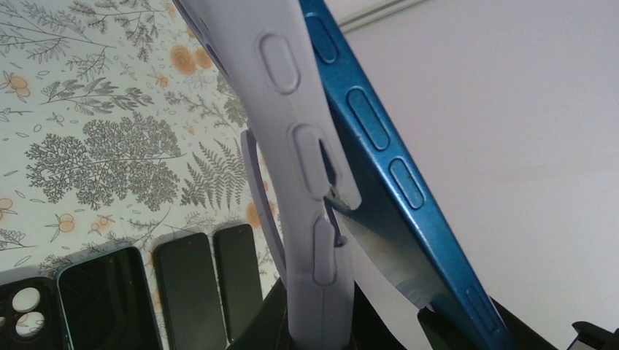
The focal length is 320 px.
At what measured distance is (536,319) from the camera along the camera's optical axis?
64.5 cm

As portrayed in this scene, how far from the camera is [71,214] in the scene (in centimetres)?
26.8

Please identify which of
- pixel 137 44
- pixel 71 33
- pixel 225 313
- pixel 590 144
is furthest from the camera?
pixel 590 144

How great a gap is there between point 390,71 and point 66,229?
0.662 meters

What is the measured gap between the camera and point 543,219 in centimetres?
62.4

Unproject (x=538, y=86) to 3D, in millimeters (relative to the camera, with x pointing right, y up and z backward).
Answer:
(441, 170, -606)

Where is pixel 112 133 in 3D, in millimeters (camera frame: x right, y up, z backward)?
(-198, 40, -312)

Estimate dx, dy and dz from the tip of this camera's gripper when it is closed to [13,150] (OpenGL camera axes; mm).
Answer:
(-232, 53, -146)

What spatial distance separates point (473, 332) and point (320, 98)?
75mm

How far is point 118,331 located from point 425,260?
0.309 m

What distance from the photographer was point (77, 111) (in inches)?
11.29

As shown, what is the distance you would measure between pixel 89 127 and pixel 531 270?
2.572 ft

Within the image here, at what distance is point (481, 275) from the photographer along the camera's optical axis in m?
0.683

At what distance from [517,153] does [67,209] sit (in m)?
0.727

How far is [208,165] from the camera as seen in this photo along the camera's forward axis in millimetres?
420

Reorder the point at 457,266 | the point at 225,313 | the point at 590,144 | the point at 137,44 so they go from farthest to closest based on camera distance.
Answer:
1. the point at 590,144
2. the point at 225,313
3. the point at 137,44
4. the point at 457,266

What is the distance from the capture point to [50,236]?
9.92 inches

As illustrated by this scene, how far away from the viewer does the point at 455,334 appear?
8.7 centimetres

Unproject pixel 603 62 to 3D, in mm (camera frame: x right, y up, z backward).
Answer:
(525, 201, -563)

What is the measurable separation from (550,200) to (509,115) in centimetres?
18.5

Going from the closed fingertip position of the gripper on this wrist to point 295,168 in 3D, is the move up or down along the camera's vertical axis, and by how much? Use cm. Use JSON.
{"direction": "up", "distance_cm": 3.5}

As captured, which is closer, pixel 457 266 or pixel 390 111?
pixel 457 266

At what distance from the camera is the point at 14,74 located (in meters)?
0.252

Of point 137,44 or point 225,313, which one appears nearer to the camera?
point 137,44

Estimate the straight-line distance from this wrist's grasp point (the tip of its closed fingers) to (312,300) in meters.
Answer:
0.040

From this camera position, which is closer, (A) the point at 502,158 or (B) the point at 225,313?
(B) the point at 225,313

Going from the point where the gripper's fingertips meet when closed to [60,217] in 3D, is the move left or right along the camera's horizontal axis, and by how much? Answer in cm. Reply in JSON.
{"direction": "left", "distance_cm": 21.1}
